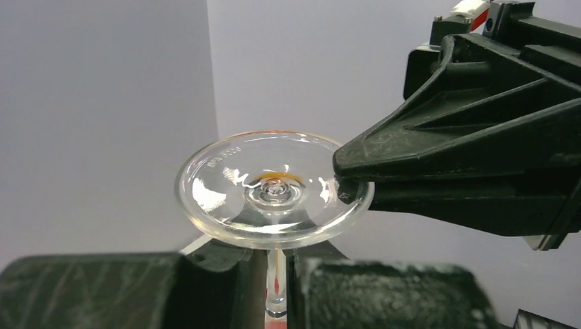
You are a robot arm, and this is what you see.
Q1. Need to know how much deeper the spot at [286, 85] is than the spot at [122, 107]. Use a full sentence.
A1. Along the optical axis, the spot at [286, 85] is offset behind the spot at [122, 107] by 98 mm.

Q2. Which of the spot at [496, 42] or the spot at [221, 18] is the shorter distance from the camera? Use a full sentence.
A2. Of the spot at [496, 42] and the spot at [221, 18], the one in front from the camera's view is the spot at [496, 42].

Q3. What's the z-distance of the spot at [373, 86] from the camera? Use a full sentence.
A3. In this image, the depth of the spot at [373, 86] is roughly 574 mm.

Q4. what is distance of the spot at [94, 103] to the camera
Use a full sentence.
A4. Seen from the camera, the spot at [94, 103] lies at a depth of 527 mm.

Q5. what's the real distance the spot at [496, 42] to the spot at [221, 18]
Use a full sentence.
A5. The segment joining the spot at [496, 42] and the spot at [221, 18] has a length of 684 mm.

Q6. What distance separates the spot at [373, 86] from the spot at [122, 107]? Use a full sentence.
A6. The segment joining the spot at [373, 86] and the spot at [122, 107] has a length of 488 mm.

